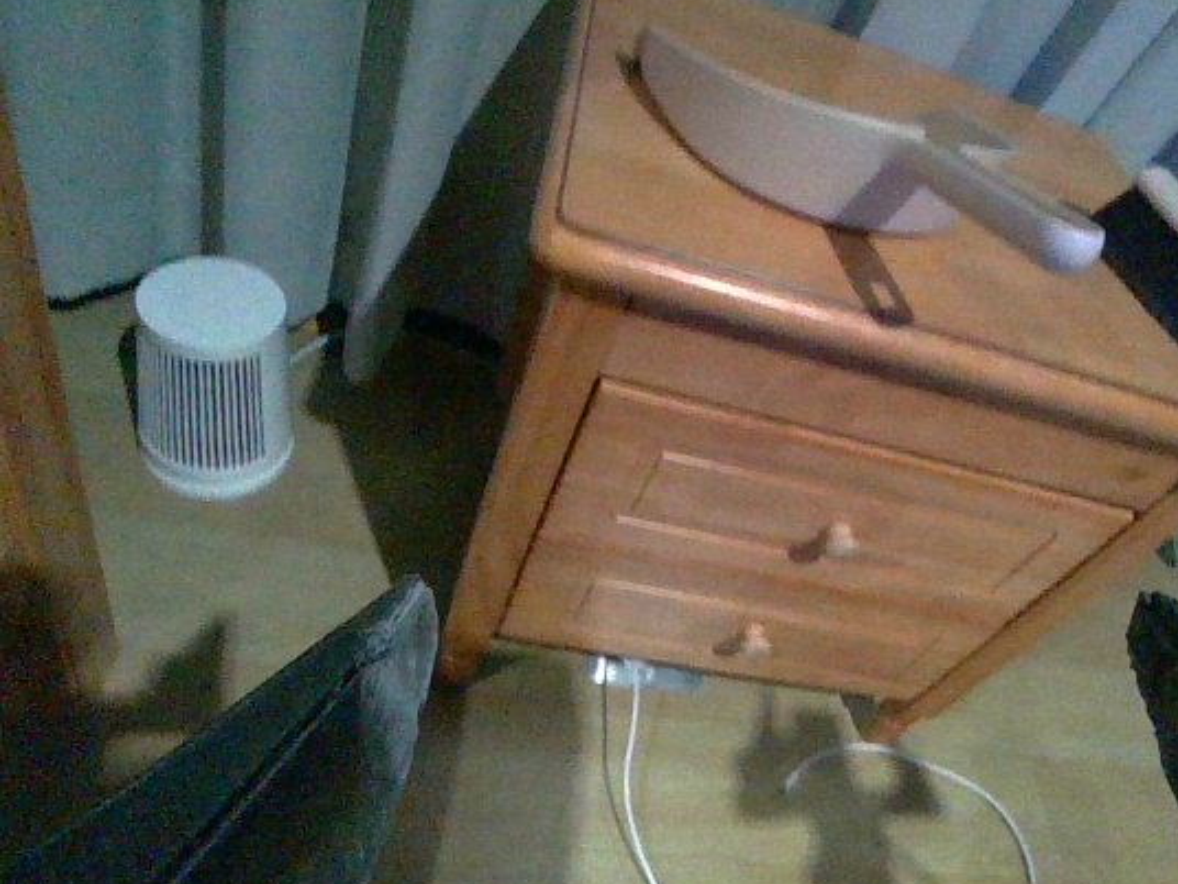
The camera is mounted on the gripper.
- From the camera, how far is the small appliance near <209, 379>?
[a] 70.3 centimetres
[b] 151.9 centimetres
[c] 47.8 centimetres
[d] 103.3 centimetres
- [a] 70.3 centimetres
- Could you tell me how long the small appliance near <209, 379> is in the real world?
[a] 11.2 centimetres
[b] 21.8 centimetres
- [b] 21.8 centimetres
